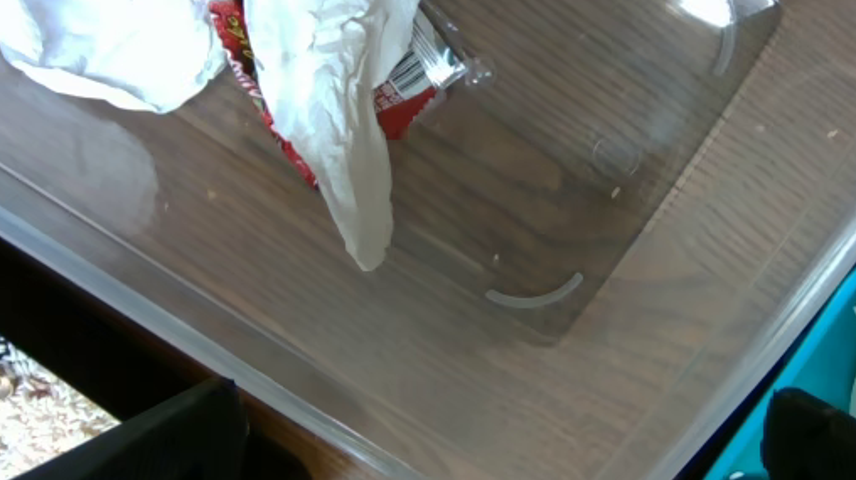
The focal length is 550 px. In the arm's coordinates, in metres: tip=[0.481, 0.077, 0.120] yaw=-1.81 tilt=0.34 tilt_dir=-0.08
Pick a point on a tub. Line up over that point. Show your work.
Tub: pixel (639, 164)
Where the gripper would land: (521, 262)
Offset right in the picture ≈ 0.045 m
Offset up in the picture ≈ 0.040 m
Picture right, in the arm's axes = (cos(yaw), sin(yaw)) = (cos(-1.81), sin(-1.81)) = (-0.237, -0.972)
Picture up, in the arm's axes = (-sin(yaw), cos(yaw)) = (0.972, -0.237)
Move = offset right × picture right + offset up × picture up = 0.045 × (-0.237, -0.972) + 0.040 × (0.972, -0.237) = (0.028, -0.053) m
Target = tip + move = (0.481, 0.077) + (0.028, -0.053) = (0.509, 0.024) m
Length of the move = √(0.028² + (-0.053)²) = 0.060 m
Lined up to begin with (within 0.02 m)? 0.060 ≥ 0.02, so no
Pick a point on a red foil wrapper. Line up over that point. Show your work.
Red foil wrapper: pixel (231, 16)
Where the gripper would land: (521, 262)
Offset right in the picture ≈ -0.097 m
Offset up in the picture ≈ 0.088 m
Picture right, in the arm's axes = (cos(yaw), sin(yaw)) = (cos(-1.81), sin(-1.81)) = (-0.237, -0.972)
Picture up, in the arm's axes = (-sin(yaw), cos(yaw)) = (0.972, -0.237)
Move = offset right × picture right + offset up × picture up = -0.097 × (-0.237, -0.972) + 0.088 × (0.972, -0.237) = (0.109, 0.073) m
Target = tip + move = (0.481, 0.077) + (0.109, 0.073) = (0.590, 0.150) m
Length of the move = √(0.109² + 0.073²) = 0.131 m
Lined up to begin with (within 0.02 m)? 0.131 ≥ 0.02, so no
